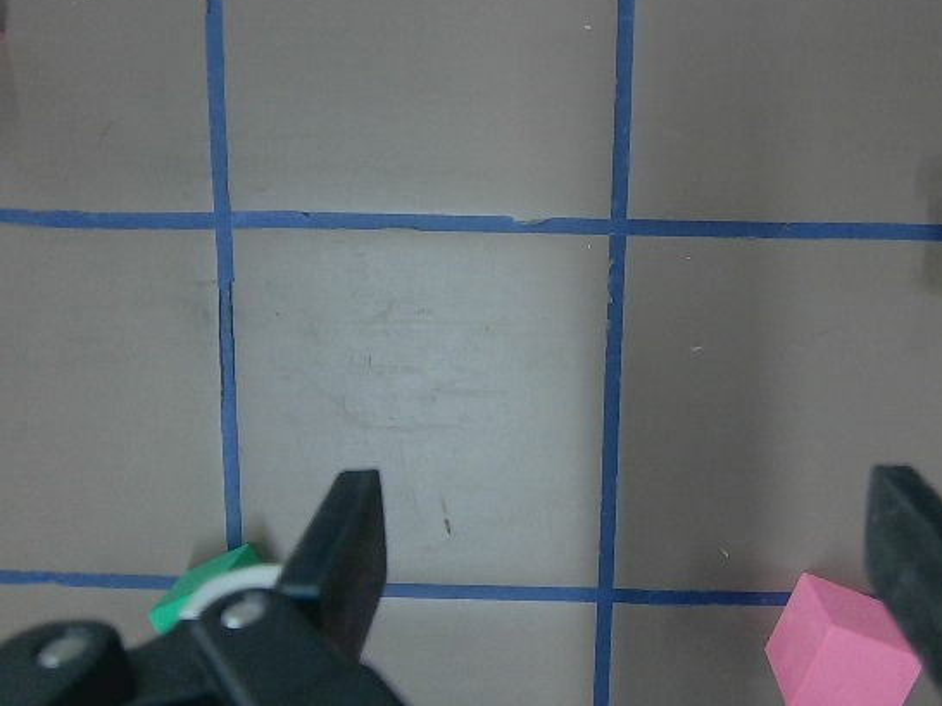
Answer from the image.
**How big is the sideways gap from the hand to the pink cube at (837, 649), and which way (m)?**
0.135 m to the right.

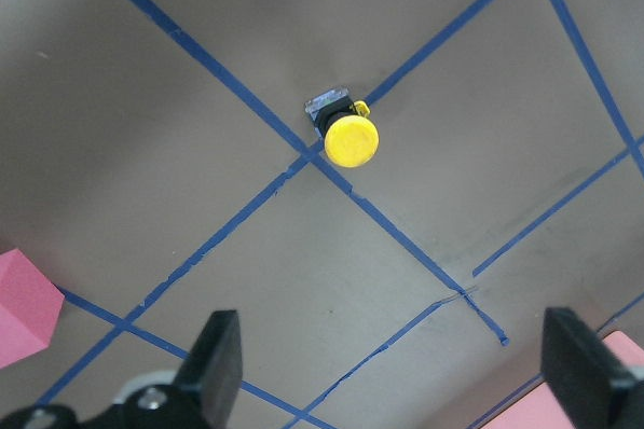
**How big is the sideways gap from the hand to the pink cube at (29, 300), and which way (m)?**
0.265 m to the left.

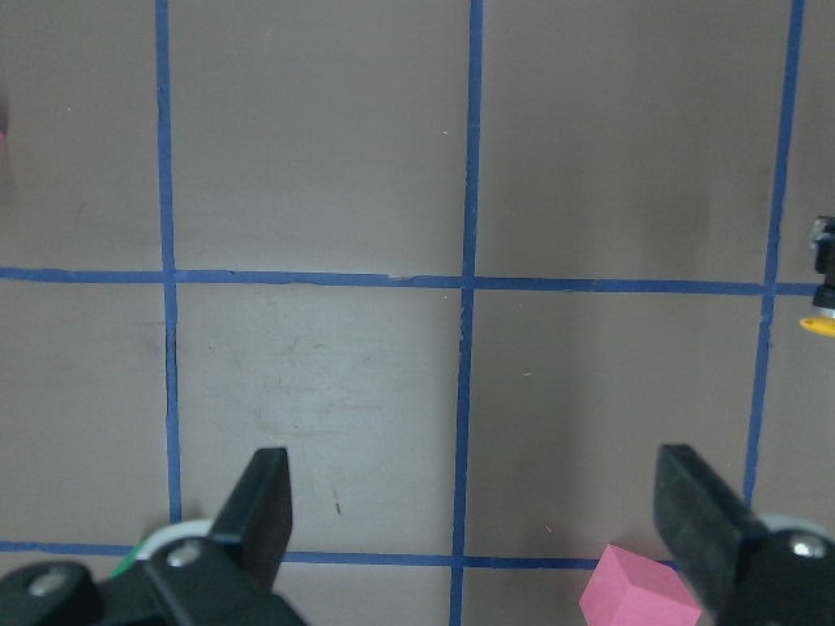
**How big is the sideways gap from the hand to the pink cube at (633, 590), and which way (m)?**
0.134 m to the right.

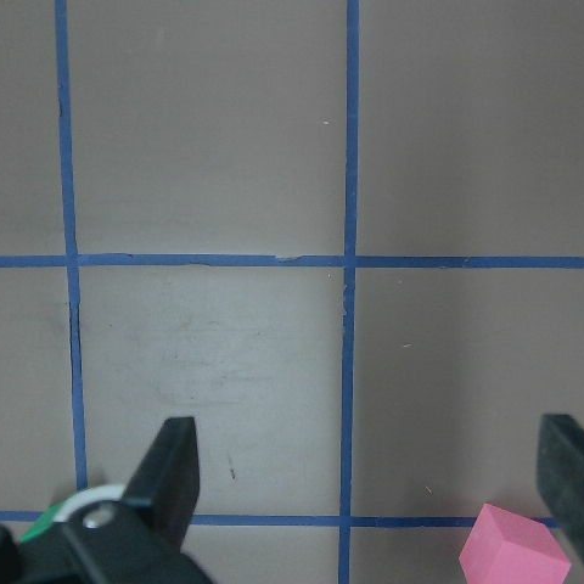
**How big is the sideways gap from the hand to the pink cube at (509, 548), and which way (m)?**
0.127 m to the right.

